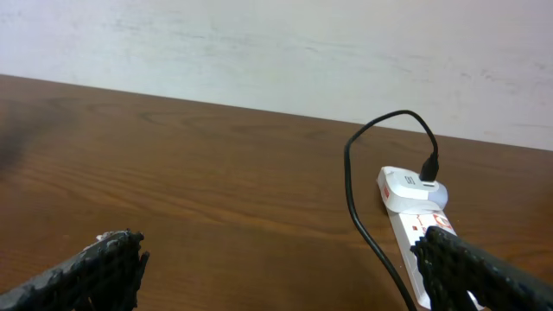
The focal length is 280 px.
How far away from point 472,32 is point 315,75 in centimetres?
28.9

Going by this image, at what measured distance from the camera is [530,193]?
1.398ft

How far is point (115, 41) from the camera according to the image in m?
0.591

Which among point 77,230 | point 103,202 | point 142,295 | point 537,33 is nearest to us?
point 142,295

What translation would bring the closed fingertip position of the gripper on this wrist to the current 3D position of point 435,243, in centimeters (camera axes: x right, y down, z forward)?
(4.8, -0.9, -1.3)

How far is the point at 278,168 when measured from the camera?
43.5 centimetres

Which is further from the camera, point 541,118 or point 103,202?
point 541,118

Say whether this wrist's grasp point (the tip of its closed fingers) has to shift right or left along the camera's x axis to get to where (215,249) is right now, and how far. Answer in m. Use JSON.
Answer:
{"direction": "left", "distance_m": 0.061}

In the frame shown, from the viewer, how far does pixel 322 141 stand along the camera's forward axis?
519 mm

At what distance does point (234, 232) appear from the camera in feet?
1.039

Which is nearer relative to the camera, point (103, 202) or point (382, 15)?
point (103, 202)

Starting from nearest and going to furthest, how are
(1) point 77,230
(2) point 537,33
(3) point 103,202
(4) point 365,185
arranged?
(1) point 77,230 → (3) point 103,202 → (4) point 365,185 → (2) point 537,33

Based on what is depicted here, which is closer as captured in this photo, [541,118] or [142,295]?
[142,295]

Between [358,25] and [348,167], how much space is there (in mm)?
274

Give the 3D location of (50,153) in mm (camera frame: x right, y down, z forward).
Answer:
(-338, -1, 420)

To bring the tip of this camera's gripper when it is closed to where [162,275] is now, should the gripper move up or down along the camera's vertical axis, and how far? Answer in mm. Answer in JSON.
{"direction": "down", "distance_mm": 80}

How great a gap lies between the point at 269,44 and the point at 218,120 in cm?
18.3

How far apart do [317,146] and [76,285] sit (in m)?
0.454

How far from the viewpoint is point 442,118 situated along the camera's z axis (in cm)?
59.0

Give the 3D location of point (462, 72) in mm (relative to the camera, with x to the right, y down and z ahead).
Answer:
(367, -158, 540)

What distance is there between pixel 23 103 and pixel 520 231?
872 mm

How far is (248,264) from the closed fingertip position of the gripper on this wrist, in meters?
0.204

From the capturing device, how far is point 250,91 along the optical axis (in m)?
0.613

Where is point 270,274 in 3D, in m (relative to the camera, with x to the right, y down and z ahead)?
(-0.003, 0.118, 0.275)

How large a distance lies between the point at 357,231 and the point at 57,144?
469 mm

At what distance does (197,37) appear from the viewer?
1.864ft

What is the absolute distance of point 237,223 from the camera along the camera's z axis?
330 millimetres
